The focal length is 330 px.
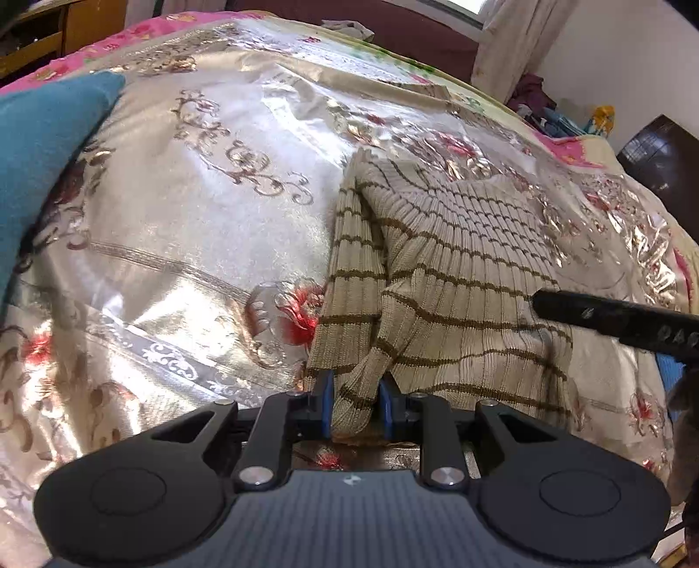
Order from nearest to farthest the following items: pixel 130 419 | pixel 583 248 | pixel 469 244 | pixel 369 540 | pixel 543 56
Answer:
pixel 369 540, pixel 130 419, pixel 469 244, pixel 583 248, pixel 543 56

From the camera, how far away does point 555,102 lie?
1569mm

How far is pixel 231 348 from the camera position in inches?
6.17

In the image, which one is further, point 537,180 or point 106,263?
point 537,180

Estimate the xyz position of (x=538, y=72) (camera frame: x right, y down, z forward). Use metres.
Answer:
(1.273, -1.573, 1.517)

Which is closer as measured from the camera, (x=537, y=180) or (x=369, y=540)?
(x=369, y=540)

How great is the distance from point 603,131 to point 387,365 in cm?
208.4

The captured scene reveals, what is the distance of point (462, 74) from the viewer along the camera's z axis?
157.5 centimetres

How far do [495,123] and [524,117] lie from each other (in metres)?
1.16

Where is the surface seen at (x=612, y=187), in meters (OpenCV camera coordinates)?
(0.844, -0.381, 0.753)

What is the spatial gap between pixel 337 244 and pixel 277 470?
156mm

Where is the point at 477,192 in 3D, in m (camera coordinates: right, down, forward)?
(0.123, -0.109, 0.287)

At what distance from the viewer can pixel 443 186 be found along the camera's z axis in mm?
266

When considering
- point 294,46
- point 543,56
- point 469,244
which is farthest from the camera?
point 543,56

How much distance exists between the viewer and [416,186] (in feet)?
0.79

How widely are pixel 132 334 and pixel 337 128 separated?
0.32m

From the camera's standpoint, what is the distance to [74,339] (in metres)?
0.12

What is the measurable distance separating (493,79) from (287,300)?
2.13 meters

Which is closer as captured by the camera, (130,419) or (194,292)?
(130,419)

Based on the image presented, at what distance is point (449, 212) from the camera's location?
23.1 centimetres

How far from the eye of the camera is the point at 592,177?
808mm

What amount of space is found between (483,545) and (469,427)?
50mm

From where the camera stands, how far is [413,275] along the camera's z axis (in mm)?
172
